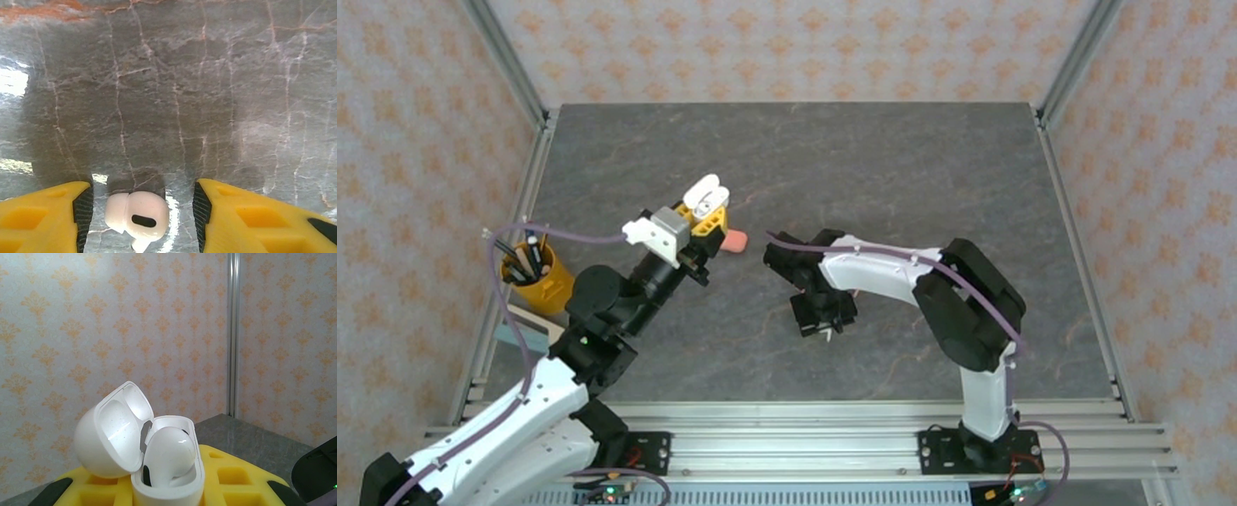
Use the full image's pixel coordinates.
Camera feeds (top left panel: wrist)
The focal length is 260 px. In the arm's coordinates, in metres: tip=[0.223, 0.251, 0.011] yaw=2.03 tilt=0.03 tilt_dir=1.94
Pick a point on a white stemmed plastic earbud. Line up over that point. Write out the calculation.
White stemmed plastic earbud: at (134, 217)
Spot straight below the gripper: (140, 190)
Offset right in the picture: about -0.003 m
Offset up in the picture: about 0.000 m
Picture right, in the arm's axes = (cos(yaw), sin(yaw)) = (cos(2.03), sin(2.03)) = (-0.443, 0.896)
Picture up, in the arm's axes = (-sin(yaw), cos(yaw)) = (-0.896, -0.443)
Move = offset right * picture right + offset up * picture up = -0.003 * (-0.443, 0.896) + 0.000 * (-0.896, -0.443) = (0.001, -0.003) m
Target = tip + move = (0.223, 0.251) + (0.001, -0.003) = (0.224, 0.248) m
Distance to move = sqrt(0.001^2 + (-0.003)^2) = 0.003 m
Lined up before moving (within 0.02 m)? 0.003 < 0.02, so yes
